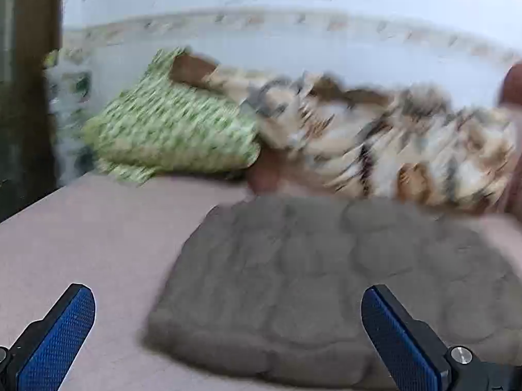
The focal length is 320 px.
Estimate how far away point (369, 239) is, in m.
0.387
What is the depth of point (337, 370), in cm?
26.9
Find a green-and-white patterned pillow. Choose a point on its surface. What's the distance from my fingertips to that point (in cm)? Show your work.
Where the fingertips would meet: at (228, 277), depth ~ 13.1 cm
Green-and-white patterned pillow: at (160, 125), depth ~ 85.6 cm
Forward = object depth - fingertip depth = 85.6 - 13.1 = 72.5 cm
Right of the fingertips ~ -19.0 cm
Down from the fingertips ~ -22.6 cm
Distance = sqrt(forward**2 + right**2 + down**2) = sqrt(72.5**2 + (-19.0)**2 + (-22.6)**2) = 78.3 cm
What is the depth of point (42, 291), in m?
0.419
